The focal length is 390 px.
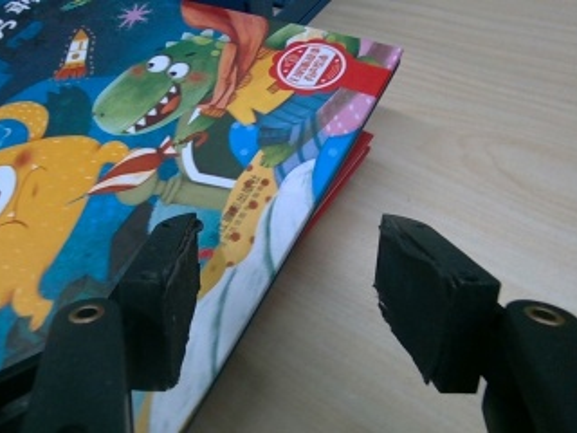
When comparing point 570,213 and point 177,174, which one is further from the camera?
point 570,213

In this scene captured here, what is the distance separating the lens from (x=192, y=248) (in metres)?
0.088

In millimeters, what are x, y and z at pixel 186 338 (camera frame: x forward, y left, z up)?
(84, 22, -27)

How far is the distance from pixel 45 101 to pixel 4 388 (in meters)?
0.166

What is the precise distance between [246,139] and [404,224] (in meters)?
0.083

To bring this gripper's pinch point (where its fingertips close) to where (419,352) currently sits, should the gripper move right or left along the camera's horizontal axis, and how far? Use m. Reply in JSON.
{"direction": "right", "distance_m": 0.028}

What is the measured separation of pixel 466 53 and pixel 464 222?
4.90 inches

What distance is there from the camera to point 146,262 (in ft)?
0.239

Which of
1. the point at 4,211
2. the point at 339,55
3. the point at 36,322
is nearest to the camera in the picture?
the point at 36,322

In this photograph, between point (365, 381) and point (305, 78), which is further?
point (305, 78)

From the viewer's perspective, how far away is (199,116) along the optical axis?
6.54 inches

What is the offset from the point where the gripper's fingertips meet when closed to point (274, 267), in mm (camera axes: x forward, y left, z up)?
(17, 3, -10)

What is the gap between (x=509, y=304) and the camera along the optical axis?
2.84 inches

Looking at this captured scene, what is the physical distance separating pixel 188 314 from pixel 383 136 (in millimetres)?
163

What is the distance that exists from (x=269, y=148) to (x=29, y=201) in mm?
100

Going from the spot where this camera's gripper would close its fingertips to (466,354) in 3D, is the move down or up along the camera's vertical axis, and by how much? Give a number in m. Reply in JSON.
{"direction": "down", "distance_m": 0.019}

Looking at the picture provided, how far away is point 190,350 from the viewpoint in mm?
113

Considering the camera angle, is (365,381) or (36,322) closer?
(36,322)

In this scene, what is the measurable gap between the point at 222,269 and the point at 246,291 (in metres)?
0.011

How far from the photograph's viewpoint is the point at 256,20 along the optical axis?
19.7 cm

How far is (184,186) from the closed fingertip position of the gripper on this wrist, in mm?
55

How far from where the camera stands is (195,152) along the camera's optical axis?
15.6 cm

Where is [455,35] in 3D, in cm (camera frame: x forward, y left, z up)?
(25.9, -10.6, 11.6)

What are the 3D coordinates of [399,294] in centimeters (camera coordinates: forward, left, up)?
(9.1, -2.5, -1.8)

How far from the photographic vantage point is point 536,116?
0.216 m

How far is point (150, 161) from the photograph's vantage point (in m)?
0.155

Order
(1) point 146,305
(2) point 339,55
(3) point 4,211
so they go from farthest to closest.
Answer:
(2) point 339,55 → (3) point 4,211 → (1) point 146,305
